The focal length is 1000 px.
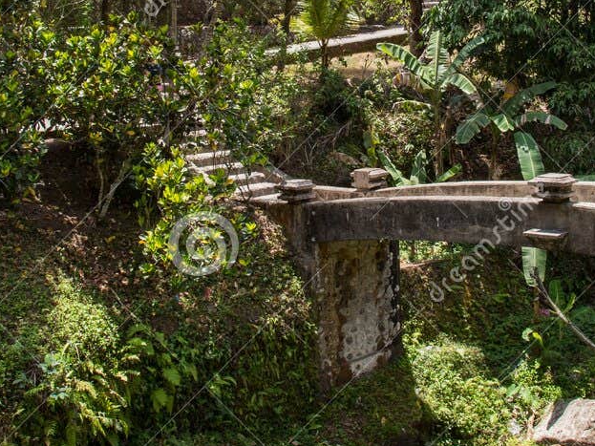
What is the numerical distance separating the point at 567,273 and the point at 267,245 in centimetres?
691

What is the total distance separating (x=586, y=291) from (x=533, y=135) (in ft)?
10.6

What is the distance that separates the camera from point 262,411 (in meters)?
15.0

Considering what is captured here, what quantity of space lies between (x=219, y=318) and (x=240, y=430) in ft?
5.26

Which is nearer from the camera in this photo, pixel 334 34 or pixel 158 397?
pixel 158 397

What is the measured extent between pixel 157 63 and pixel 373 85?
7754 mm

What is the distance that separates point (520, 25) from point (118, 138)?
25.7 ft

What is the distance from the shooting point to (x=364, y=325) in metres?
16.5

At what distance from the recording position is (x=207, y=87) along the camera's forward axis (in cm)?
1456

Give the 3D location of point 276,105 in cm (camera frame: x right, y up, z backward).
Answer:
(-35, 202, -1698)

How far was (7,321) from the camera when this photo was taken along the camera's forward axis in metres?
12.9

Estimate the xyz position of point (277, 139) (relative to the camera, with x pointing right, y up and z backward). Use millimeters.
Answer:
(-330, 1410, -16777)

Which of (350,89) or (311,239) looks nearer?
(311,239)

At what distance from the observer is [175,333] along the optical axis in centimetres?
1430

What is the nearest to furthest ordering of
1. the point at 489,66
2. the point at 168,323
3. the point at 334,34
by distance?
the point at 168,323
the point at 489,66
the point at 334,34

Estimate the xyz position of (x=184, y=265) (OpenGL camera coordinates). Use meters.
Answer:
(-1.57, -0.58, -14.19)

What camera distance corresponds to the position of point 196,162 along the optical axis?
1665 cm

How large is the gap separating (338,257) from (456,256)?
12.9 feet

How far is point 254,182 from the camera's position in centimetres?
1687

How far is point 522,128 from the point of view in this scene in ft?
64.8

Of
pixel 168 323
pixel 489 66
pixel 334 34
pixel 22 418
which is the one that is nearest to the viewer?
pixel 22 418

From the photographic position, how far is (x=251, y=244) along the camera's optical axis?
51.6ft

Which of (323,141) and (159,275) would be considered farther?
(323,141)
